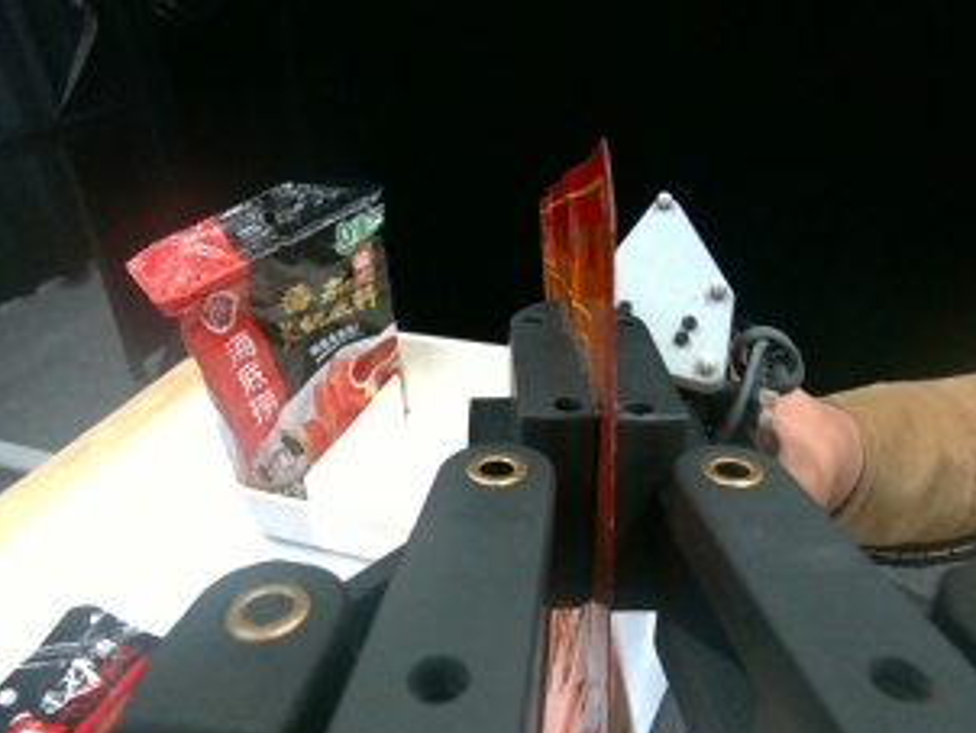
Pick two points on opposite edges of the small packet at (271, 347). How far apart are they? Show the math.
Actual span ≈ 13.2 cm
Opposite edges: (208, 380), (389, 287)
Span in the image = √((389 − 208)² + (380 − 287)²) = 203 px
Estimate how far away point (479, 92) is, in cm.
92.8
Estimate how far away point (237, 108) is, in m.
1.29
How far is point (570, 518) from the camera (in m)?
0.09
